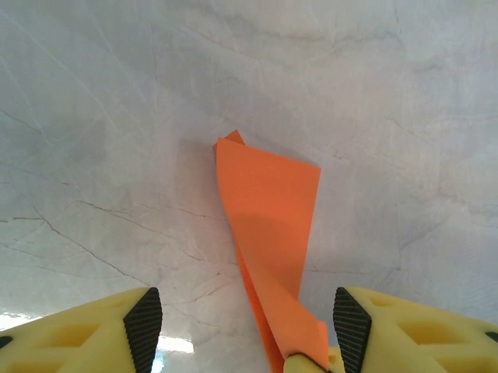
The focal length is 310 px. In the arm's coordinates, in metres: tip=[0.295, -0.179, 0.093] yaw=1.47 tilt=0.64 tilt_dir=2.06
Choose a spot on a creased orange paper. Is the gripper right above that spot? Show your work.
Creased orange paper: pixel (267, 188)
Spot straight below the gripper: (167, 241)
Gap right in the image ≈ 0.060 m
Gap up in the image ≈ 0.023 m
Image right, in the arm's axes = (cos(yaw), sin(yaw)) = (cos(1.47), sin(1.47)) = (0.101, 0.995)
Image up, in the arm's axes = (-sin(yaw), cos(yaw)) = (-0.995, 0.101)
Move = gap right · image right + gap up · image up = 0.060 · (0.101, 0.995) + 0.023 · (-0.995, 0.101) = (-0.017, 0.062) m
New position = tip + move = (0.295, -0.179) + (-0.017, 0.062) = (0.278, -0.117) m
Distance to move = √((-0.017)² + 0.062²) = 0.064 m
Lined up (within 0.02 m)? 0.064 ≥ 0.02, so no
